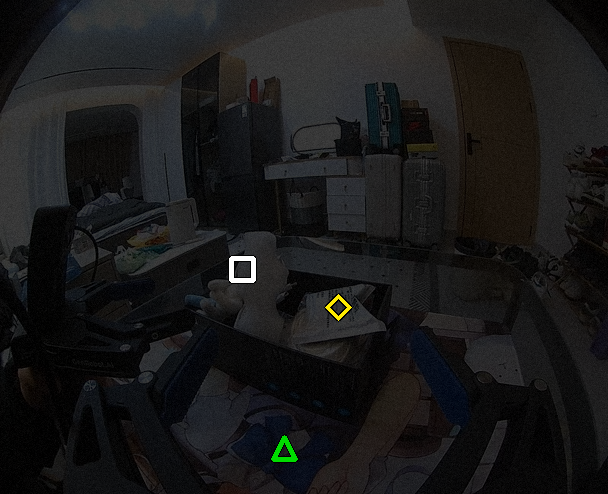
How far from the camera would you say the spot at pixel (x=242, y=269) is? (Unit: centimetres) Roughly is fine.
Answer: 19 centimetres.
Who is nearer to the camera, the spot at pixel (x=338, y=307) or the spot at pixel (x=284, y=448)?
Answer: The spot at pixel (x=284, y=448).
